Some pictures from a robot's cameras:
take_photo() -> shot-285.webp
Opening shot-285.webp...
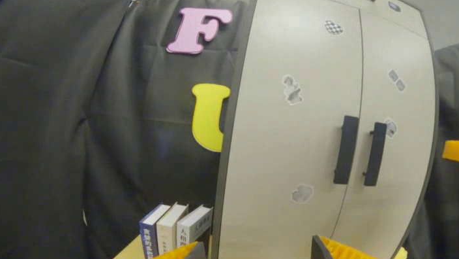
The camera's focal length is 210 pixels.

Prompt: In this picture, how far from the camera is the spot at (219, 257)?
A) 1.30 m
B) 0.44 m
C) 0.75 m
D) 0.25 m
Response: B)

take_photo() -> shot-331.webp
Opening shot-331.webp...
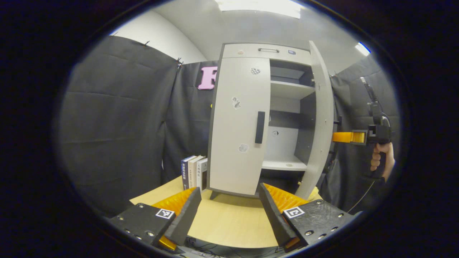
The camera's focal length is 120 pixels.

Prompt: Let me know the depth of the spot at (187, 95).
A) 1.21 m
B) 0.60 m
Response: A)

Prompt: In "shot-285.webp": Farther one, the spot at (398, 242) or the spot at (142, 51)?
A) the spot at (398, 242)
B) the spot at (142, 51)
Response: B)

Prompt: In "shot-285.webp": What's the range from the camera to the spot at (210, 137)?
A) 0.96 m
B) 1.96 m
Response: A)

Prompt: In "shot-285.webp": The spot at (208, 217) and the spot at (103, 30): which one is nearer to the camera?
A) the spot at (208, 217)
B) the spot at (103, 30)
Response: A)

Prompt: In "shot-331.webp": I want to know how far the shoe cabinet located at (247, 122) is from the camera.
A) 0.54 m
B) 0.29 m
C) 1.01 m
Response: A)

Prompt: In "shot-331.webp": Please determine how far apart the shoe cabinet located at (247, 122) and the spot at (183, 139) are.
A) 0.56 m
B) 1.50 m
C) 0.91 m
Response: C)

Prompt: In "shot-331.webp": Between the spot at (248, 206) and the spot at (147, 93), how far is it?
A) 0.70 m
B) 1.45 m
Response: B)

